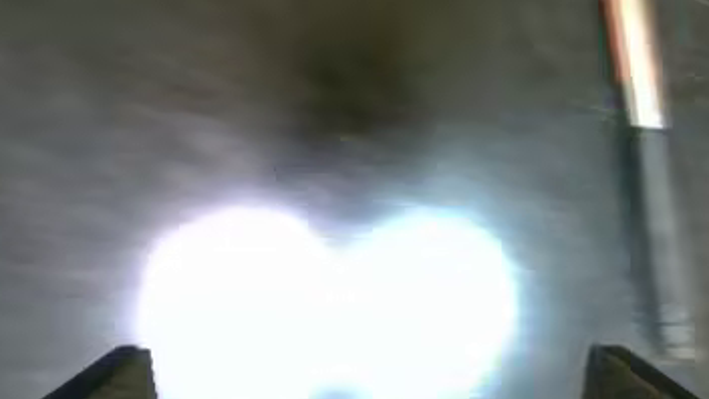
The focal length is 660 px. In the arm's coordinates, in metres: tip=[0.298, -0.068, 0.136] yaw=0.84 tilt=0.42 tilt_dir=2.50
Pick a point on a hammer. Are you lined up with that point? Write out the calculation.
Hammer: pixel (637, 49)
Spot straight below the gripper: (387, 216)
Gap right in the picture: about 0.080 m
Gap up in the picture: about 0.059 m
Picture right, in the arm's axes = (cos(yaw), sin(yaw)) = (cos(0.84), sin(0.84)) = (0.667, 0.745)
Picture up, in the arm's axes = (-sin(yaw), cos(yaw)) = (-0.745, 0.667)
Move = gap right * picture right + gap up * picture up = 0.080 * (0.667, 0.745) + 0.059 * (-0.745, 0.667) = (0.009, 0.099) m
Target = tip + move = (0.298, -0.068) + (0.009, 0.099) = (0.307, 0.031) m
Distance to move = sqrt(0.009^2 + 0.099^2) = 0.099 m
Lined up (within 0.02 m)? 0.099 >= 0.02, so no
